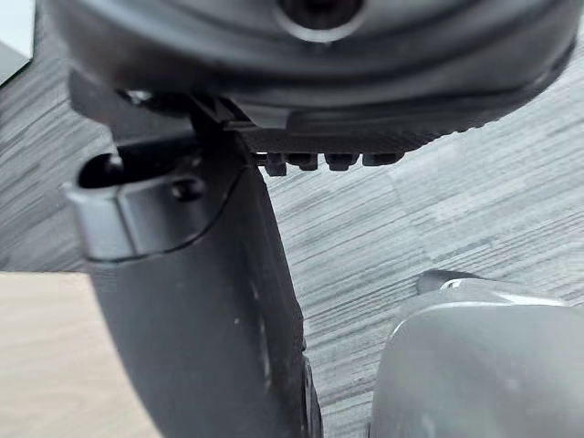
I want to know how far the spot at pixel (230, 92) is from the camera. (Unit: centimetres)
That's 4.9 centimetres.
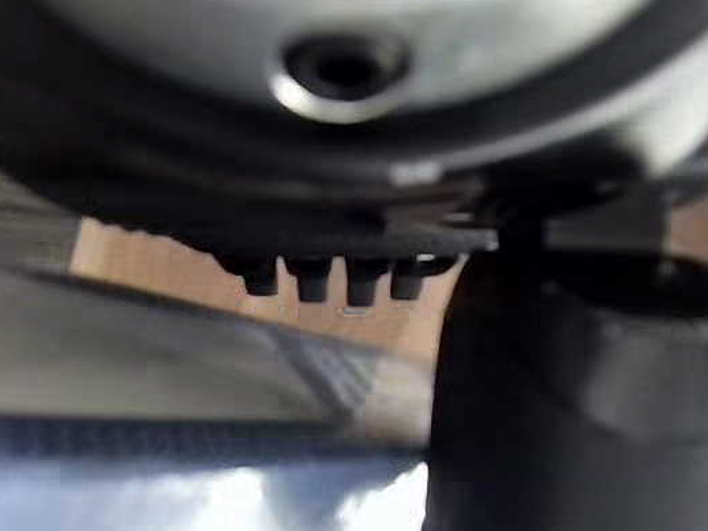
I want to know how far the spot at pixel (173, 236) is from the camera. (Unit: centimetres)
That's 7.1 centimetres.
